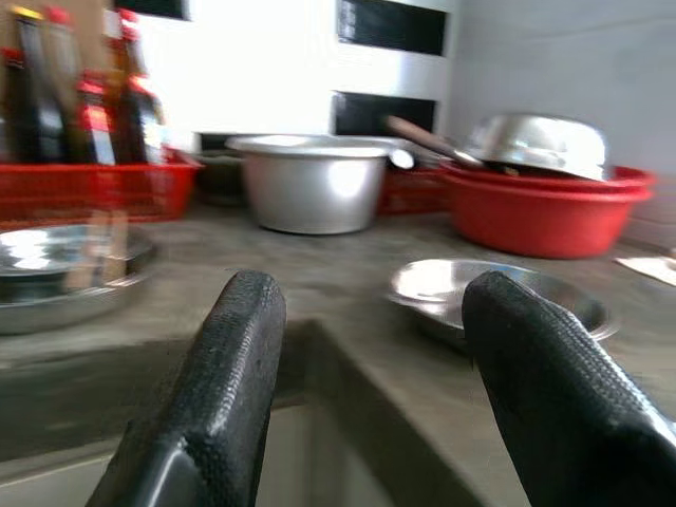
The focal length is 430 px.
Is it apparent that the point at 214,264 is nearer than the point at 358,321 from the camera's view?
No

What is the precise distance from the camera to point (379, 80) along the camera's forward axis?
0.927 metres

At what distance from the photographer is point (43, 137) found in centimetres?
56.6

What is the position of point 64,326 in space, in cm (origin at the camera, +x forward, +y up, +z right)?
(31.9, -5.9, -20.3)

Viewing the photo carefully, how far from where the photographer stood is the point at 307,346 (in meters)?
0.372

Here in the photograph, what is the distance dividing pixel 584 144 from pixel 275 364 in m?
0.578

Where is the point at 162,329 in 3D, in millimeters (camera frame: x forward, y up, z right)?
(329, -62, -134)

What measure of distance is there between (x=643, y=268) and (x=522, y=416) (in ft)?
1.887

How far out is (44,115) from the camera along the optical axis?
56.3cm

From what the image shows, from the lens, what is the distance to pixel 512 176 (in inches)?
20.59

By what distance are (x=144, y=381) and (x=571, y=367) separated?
321 mm

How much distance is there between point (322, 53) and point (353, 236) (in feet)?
1.499

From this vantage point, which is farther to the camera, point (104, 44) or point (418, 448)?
point (104, 44)

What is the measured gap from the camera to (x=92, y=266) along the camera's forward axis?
0.322 metres

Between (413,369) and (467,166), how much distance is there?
337 mm

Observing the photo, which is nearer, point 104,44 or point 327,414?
point 327,414

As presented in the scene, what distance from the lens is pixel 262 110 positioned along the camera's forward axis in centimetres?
85.1

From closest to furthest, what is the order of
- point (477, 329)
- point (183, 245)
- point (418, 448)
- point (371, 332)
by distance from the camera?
point (477, 329)
point (418, 448)
point (371, 332)
point (183, 245)

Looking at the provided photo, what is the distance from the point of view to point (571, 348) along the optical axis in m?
0.066

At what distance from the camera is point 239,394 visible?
61 mm

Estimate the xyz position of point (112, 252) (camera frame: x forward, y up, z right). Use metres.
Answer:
(0.334, -0.004, -0.176)

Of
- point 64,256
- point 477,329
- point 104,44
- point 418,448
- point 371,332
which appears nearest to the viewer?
point 477,329

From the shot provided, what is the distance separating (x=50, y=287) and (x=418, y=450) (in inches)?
11.22
